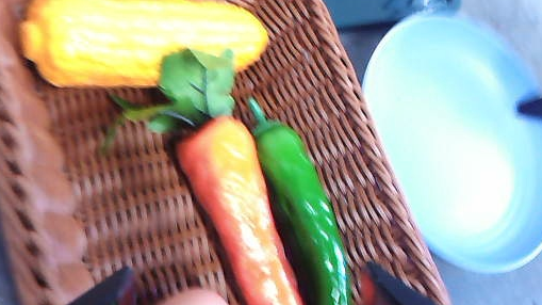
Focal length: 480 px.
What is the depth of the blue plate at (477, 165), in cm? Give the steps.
Physical size ≈ 21.6 cm
Opposite edges: (418, 15), (522, 264)
Apparent size = √((522 − 418)² + (264 − 15)²) = 270 px
Distance = focal length × physical size ÷ apparent size = 480 × 21.6 ÷ 270 = 38.4 cm
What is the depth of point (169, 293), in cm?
24.3
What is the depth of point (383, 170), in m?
0.27
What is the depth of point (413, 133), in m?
0.39
